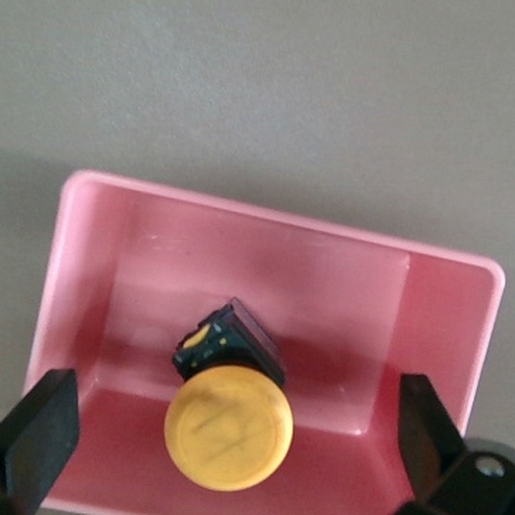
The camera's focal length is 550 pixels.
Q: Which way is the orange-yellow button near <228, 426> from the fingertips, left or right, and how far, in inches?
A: 0.2 inches left
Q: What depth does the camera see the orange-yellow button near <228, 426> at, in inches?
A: roughly 6.5 inches
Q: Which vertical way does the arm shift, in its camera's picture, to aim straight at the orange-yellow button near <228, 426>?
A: down
